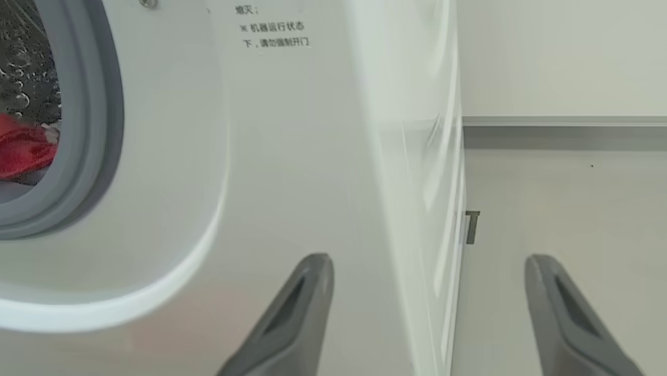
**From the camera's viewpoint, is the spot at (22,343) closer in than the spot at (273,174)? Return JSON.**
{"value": false}

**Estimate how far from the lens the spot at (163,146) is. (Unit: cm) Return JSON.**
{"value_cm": 27.1}

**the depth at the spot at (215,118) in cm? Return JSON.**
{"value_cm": 24.7}

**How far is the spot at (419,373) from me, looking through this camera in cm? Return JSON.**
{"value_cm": 31.8}

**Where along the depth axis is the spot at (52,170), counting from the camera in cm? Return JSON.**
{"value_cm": 29.8}

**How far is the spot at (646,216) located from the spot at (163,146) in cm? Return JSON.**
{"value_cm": 65.0}

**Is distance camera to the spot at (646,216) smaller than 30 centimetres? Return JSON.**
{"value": false}

